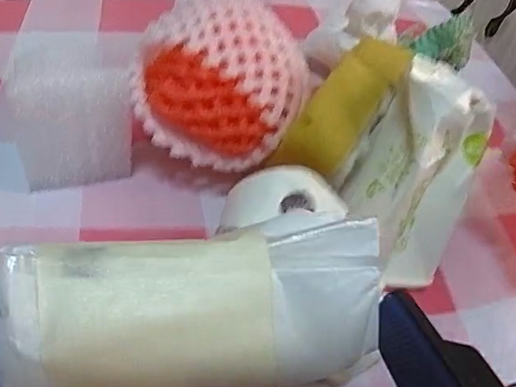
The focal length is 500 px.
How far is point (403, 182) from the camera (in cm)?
18.0
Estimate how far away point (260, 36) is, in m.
0.208
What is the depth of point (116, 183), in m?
0.237
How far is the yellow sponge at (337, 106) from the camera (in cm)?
20.3
